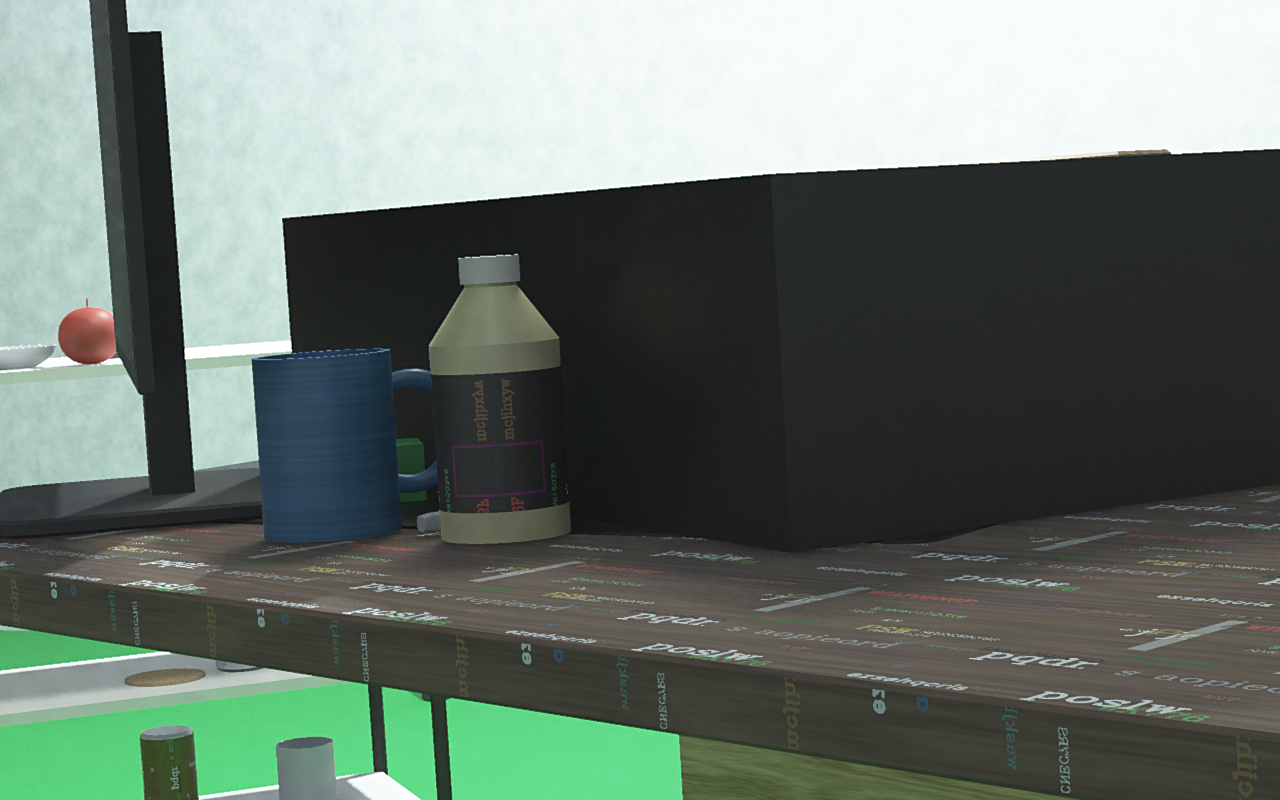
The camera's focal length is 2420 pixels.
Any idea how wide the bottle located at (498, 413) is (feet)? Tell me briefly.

0.2 feet, roughly.

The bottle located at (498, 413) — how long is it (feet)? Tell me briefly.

About 0.5 feet, I think.

